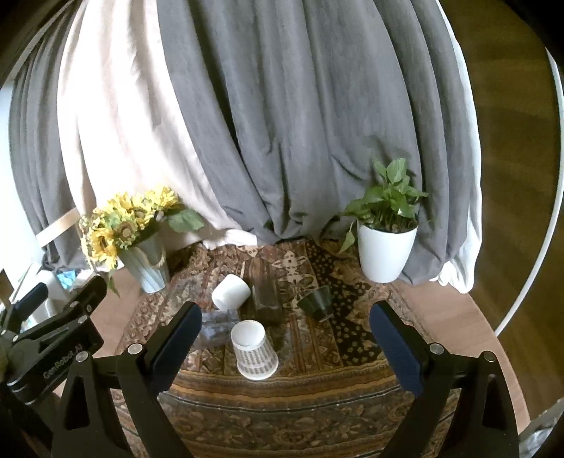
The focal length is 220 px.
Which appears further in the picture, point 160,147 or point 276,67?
point 160,147

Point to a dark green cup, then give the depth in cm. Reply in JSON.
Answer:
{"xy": [317, 301], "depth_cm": 39.5}

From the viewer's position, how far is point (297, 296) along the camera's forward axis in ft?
1.58

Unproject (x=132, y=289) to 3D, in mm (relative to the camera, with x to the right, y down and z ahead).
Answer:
(-466, 146, 538)

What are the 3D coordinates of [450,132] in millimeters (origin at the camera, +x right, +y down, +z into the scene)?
(321, -212, 287)

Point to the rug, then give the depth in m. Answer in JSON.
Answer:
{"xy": [317, 394], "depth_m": 0.279}

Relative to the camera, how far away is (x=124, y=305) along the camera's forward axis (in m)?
0.48

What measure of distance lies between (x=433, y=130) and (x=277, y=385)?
52.4cm

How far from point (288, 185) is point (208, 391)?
480 millimetres

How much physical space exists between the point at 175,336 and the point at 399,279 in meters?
0.53

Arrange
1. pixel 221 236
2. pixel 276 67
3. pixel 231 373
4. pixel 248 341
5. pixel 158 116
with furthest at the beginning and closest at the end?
pixel 221 236
pixel 158 116
pixel 276 67
pixel 231 373
pixel 248 341

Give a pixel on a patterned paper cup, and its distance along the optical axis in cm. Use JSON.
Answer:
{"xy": [254, 352], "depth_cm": 28.4}

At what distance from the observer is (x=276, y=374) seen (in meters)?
0.32

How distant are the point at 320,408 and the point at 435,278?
0.41 m

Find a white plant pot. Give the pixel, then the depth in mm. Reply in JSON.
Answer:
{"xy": [386, 252], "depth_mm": 420}

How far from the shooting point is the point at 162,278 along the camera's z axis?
0.53 metres

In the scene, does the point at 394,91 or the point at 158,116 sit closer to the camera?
the point at 394,91

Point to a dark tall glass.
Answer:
(266, 299)

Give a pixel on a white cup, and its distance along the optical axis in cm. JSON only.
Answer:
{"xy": [231, 291], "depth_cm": 43.8}

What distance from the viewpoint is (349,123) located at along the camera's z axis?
426mm

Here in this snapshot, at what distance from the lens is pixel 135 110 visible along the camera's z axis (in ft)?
1.24

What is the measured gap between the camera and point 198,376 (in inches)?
12.45

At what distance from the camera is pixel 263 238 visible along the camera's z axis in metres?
0.62
